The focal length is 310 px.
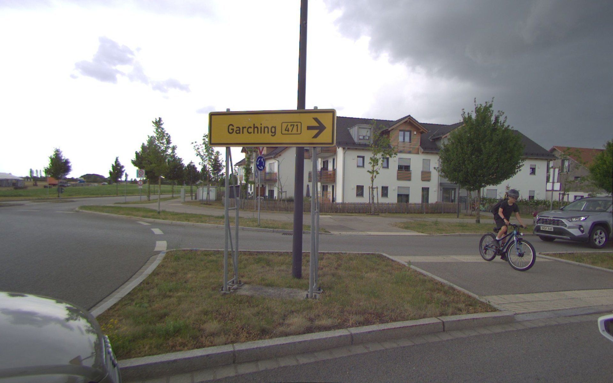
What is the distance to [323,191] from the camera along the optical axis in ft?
125

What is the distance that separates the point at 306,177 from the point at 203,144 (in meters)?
39.9

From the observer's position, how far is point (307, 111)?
401cm

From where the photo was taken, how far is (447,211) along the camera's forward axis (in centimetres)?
2834

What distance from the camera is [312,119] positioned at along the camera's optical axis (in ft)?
13.1

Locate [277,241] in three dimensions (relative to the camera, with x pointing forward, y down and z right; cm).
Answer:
(885, 130, -87)

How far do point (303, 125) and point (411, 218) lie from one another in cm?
1614

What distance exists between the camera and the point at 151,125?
18.0 m

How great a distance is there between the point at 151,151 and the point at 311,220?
996 cm

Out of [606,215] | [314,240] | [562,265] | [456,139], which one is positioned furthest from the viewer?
[456,139]

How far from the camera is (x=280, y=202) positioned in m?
12.7

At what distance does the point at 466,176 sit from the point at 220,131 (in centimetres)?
1700

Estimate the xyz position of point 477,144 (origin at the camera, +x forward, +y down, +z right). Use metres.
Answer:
(17.58, -2.68, 9.43)

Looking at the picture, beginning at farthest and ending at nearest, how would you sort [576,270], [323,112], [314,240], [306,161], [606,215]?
[306,161]
[606,215]
[314,240]
[576,270]
[323,112]

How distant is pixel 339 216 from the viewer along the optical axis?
743 inches

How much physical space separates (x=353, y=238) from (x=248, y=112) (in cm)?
687

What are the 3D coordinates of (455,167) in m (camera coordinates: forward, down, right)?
(18.19, -1.46, 8.48)

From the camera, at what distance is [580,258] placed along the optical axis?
728cm

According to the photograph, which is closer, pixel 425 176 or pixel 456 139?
pixel 456 139

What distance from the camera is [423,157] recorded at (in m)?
33.5

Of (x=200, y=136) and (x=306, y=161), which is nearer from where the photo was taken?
(x=200, y=136)

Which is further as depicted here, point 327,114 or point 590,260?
point 590,260

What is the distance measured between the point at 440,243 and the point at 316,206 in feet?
58.1
